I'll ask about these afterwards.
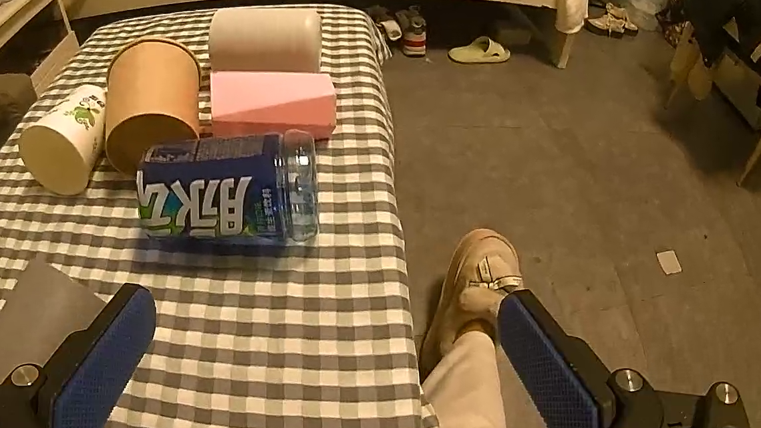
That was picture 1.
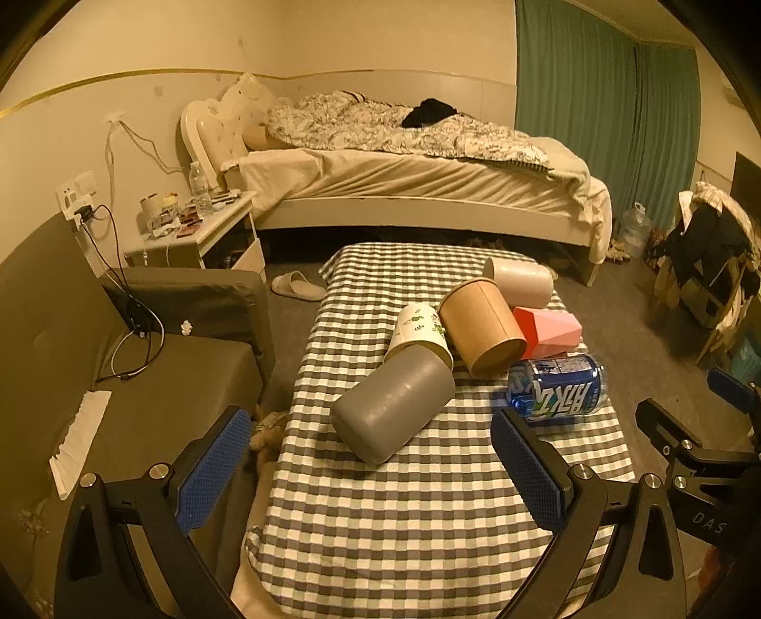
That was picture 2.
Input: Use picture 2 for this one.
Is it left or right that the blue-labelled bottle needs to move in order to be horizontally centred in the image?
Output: left
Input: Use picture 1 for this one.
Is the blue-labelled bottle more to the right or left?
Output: left
